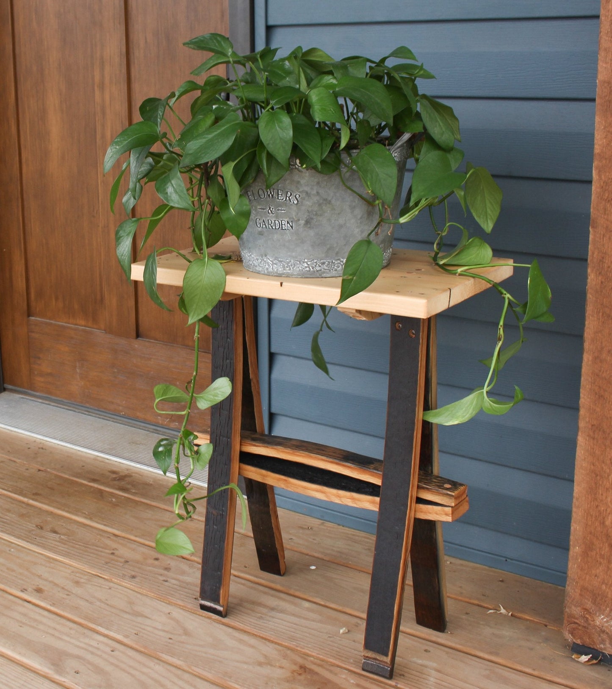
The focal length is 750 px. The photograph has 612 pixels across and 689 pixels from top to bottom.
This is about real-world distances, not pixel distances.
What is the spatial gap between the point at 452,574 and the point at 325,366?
561 mm

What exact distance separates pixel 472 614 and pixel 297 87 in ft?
3.48

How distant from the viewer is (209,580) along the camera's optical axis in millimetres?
1463

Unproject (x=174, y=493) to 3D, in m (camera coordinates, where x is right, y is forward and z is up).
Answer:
(-0.22, 1.26, -0.25)

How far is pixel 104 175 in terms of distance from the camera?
212 centimetres

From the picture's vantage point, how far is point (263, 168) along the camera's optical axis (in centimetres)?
109

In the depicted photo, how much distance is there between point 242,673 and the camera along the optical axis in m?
1.31

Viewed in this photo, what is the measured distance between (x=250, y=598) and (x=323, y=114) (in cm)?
98

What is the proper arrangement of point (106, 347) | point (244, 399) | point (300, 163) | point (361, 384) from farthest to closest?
point (106, 347) → point (361, 384) → point (244, 399) → point (300, 163)

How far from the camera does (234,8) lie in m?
1.70

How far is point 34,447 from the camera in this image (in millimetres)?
2248

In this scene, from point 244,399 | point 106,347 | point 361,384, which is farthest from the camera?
point 106,347

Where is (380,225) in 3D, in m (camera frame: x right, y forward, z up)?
(0.12, 1.21, 0.19)

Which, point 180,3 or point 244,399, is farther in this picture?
point 180,3

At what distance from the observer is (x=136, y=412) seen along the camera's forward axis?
7.75ft

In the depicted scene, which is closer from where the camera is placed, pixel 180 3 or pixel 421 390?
pixel 421 390

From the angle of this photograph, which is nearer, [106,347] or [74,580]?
[74,580]

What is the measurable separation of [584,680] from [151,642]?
778 mm

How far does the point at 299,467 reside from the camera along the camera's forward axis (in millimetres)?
1379

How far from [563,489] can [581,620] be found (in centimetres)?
29

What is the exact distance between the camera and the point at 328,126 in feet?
4.02

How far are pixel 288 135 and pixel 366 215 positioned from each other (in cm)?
21

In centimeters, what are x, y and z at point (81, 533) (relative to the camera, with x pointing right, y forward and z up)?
(-53, 177, -45)
